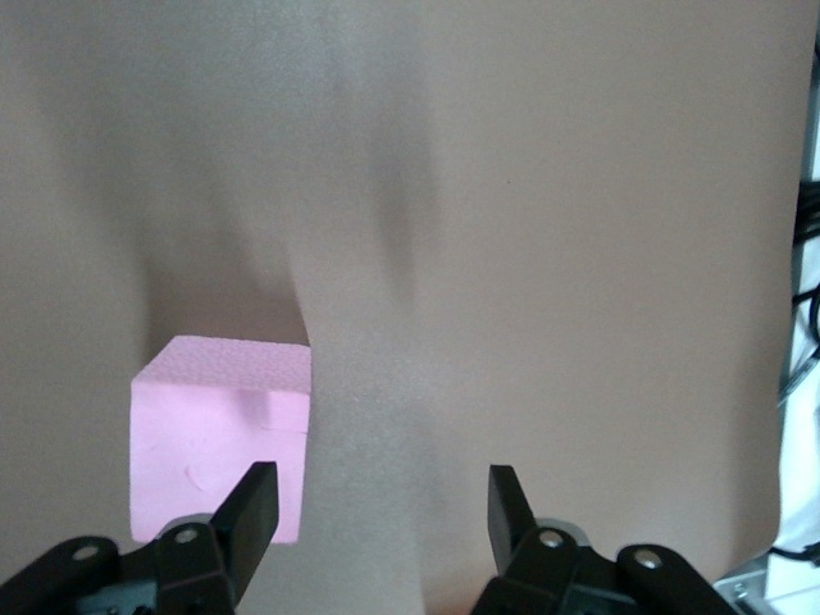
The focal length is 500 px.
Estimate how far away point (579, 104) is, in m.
0.23
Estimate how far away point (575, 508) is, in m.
0.29
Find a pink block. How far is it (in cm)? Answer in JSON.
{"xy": [221, 406], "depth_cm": 17.7}
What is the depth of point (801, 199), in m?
0.29
